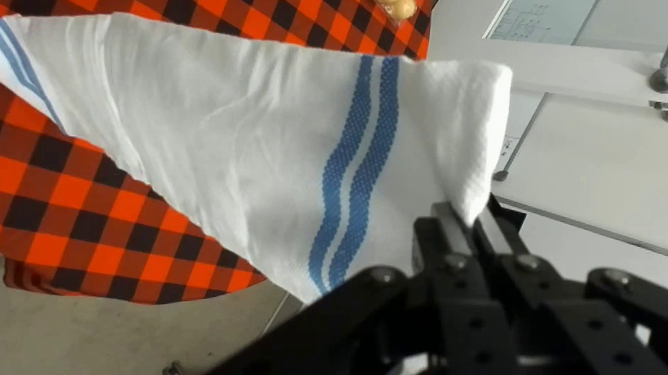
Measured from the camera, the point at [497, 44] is 85.3 in away.
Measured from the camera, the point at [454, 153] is 6.4 in away.
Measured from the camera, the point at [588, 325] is 3.8 in away.
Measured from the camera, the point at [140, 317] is 64.8 in away.
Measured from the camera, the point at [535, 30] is 86.8 in away.
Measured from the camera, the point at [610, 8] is 80.0 in away.
